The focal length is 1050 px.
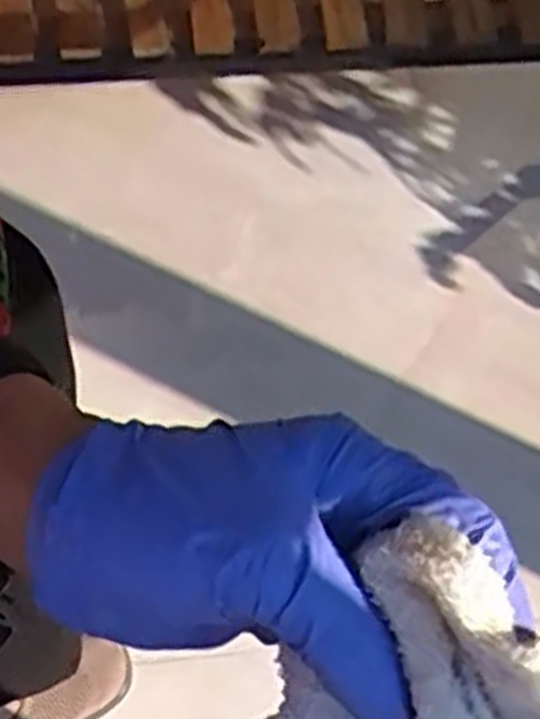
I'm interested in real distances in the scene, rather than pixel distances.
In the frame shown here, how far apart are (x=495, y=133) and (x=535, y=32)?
178 mm

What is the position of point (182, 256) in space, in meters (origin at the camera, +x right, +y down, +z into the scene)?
(-0.086, -0.097, 1.029)

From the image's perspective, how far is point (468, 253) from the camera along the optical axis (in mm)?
1029

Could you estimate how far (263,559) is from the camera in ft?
0.805

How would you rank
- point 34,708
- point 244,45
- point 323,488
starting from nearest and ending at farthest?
point 323,488
point 34,708
point 244,45

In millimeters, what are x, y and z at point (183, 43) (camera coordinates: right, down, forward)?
(-76, -266, 930)

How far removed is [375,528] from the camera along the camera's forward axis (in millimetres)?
264

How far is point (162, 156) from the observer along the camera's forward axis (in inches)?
42.17

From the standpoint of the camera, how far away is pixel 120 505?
259 mm

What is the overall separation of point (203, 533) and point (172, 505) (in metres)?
0.012

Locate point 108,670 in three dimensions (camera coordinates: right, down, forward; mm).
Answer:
(-116, 226, 738)

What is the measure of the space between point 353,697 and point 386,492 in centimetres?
5.2

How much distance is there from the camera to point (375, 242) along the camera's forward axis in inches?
40.01

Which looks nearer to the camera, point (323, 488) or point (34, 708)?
point (323, 488)

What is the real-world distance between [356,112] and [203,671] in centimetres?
58.4

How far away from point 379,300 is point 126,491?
771 millimetres

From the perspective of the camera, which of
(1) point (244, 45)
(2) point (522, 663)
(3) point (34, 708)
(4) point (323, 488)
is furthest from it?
(1) point (244, 45)

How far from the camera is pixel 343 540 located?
262mm

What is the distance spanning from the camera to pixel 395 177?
1.056m

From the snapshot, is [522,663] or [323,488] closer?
[522,663]

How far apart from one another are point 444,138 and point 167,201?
279 mm

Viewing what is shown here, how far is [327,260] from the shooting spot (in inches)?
40.66
